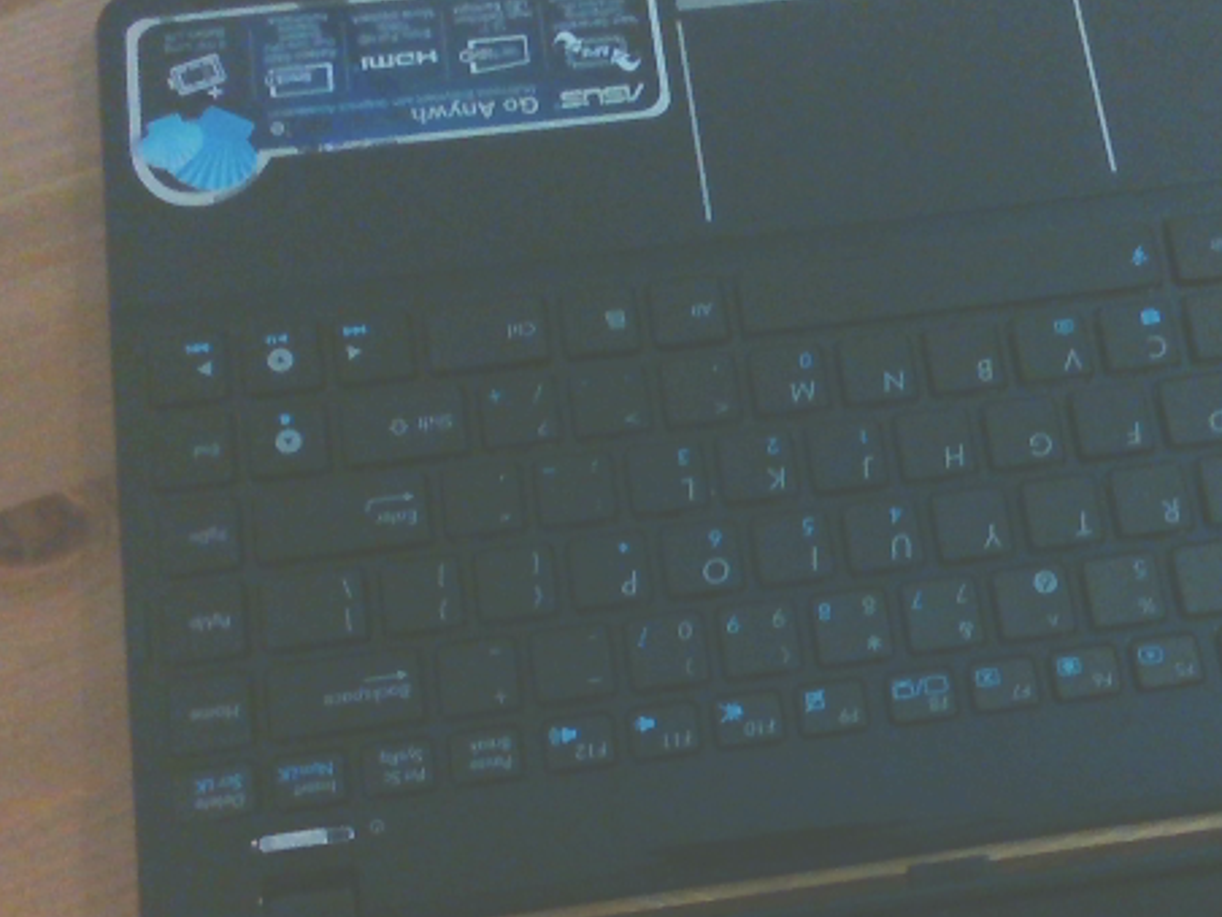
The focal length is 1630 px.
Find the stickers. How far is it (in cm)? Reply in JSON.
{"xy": [387, 77], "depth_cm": 34.0}
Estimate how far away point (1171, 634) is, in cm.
31.8
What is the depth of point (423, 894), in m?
0.30
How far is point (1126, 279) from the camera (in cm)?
33.5
